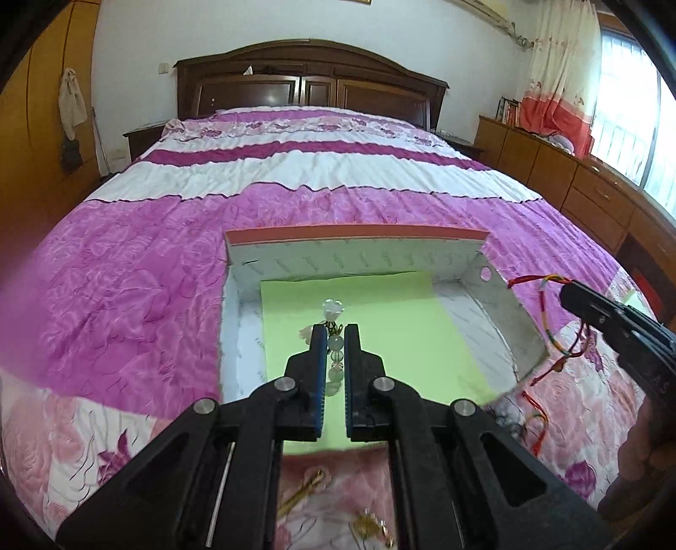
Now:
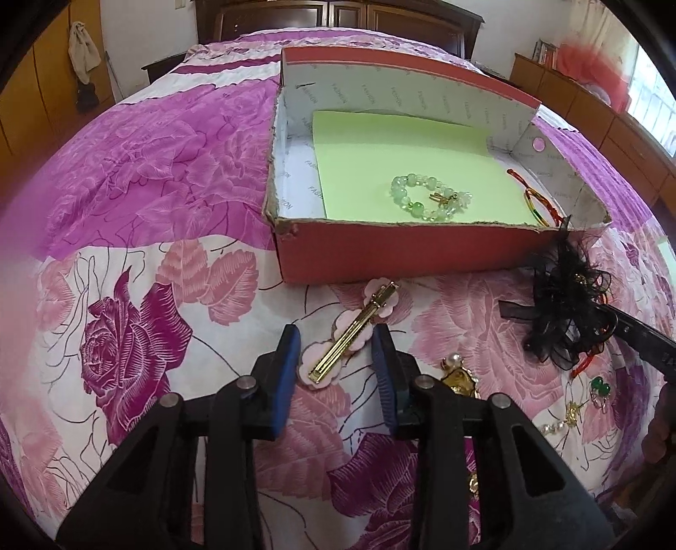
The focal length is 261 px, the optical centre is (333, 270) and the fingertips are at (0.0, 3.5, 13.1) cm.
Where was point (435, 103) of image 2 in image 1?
[377, 260]
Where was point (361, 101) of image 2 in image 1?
[305, 269]
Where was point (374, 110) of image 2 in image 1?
[318, 276]
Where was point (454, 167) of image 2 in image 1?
[394, 322]
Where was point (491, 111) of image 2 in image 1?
[436, 253]
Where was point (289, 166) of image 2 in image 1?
[241, 344]
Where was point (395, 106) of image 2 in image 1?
[338, 269]
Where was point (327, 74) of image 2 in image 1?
[269, 252]
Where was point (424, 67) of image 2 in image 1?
[364, 232]
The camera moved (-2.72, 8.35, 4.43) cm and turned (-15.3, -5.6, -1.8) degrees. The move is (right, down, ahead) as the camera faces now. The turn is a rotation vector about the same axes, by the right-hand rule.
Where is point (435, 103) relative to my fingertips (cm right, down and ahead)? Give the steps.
In image 1: (377, 260)
Lens distortion: too large to triangulate
Estimated depth ≈ 19.6 cm
Right of the camera ≈ 9.6 cm
Down from the camera ≈ -15.8 cm
Offset = (right, down, depth) − fingertips = (9.6, -15.8, 19.6) − (0.0, 3.5, 13.1) = (9.6, -19.3, 6.5) cm
If I closed now, would that point be between the fingertips? no
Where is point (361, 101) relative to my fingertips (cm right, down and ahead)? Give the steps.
In image 1: (305, 269)
Lens distortion: too large to triangulate
Estimated depth ≈ 19.5 cm
Right of the camera ≈ 2.5 cm
Down from the camera ≈ -15.0 cm
Offset = (right, down, depth) − fingertips = (2.5, -15.0, 19.5) − (0.0, 3.5, 13.1) = (2.5, -18.5, 6.4) cm
If I closed now, would that point be between the fingertips? no
